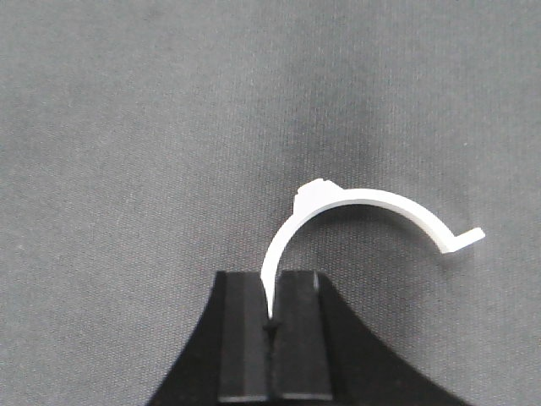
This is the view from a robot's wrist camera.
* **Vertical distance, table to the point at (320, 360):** 0.187 m
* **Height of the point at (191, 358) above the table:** 0.191 m
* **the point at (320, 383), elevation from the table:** 0.191 m
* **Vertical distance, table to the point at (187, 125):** 0.000 m
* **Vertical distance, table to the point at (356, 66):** 0.000 m
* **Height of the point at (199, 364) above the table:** 0.193 m
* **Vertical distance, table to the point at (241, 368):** 0.192 m
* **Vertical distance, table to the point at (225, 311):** 0.177 m
